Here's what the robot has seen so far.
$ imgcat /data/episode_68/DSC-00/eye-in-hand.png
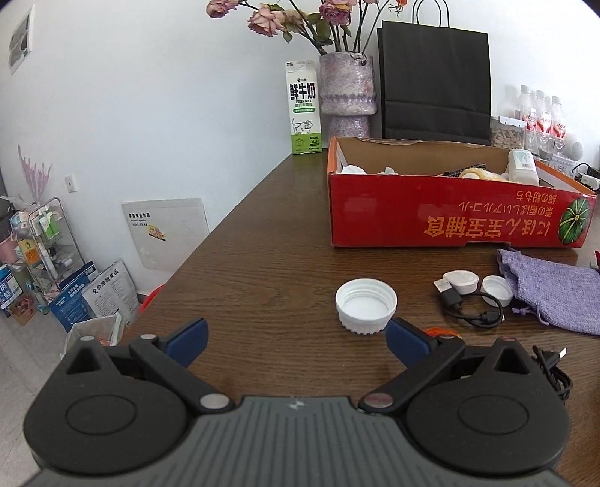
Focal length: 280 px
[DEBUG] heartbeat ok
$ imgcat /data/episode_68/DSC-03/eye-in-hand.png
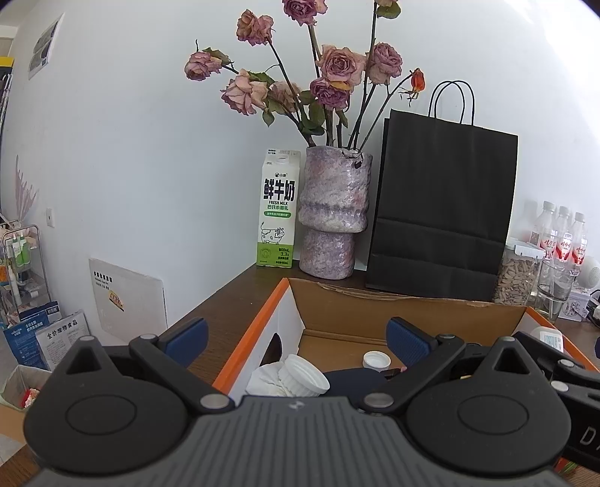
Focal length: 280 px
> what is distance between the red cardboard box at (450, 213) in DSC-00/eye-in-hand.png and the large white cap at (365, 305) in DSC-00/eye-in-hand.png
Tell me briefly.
12.4 cm
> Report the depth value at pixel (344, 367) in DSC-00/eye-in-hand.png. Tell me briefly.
About 15.6 cm from the camera.
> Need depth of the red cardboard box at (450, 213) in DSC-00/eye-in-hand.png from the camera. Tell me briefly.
About 22.4 cm from the camera.
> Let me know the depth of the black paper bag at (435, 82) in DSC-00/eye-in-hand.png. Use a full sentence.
The black paper bag at (435, 82) in DSC-00/eye-in-hand.png sits about 48.6 cm away.
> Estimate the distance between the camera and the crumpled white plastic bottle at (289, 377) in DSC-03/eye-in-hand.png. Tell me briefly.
19.2 cm from the camera.
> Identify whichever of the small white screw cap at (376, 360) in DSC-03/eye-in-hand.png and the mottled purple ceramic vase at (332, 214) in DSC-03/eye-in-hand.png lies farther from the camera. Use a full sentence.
The mottled purple ceramic vase is the more distant one.
